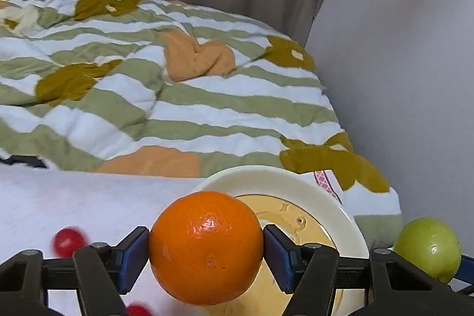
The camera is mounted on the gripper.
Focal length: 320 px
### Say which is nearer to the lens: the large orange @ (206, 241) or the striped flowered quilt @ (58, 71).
Should be the large orange.

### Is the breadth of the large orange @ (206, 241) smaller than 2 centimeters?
no

